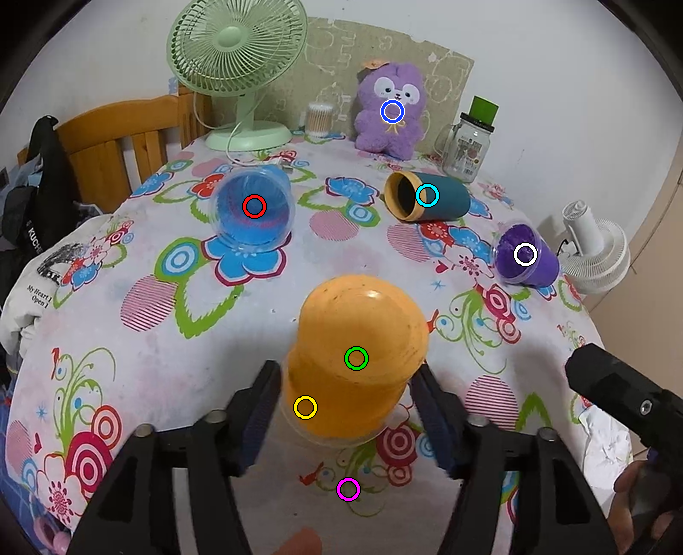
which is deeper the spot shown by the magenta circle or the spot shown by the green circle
spot shown by the magenta circle
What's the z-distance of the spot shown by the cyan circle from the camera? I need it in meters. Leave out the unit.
0.269
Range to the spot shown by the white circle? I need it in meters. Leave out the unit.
0.278
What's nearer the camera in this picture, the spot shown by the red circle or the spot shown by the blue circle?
spot shown by the red circle
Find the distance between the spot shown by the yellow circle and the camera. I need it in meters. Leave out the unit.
0.117
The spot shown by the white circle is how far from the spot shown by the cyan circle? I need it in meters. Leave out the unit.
0.154
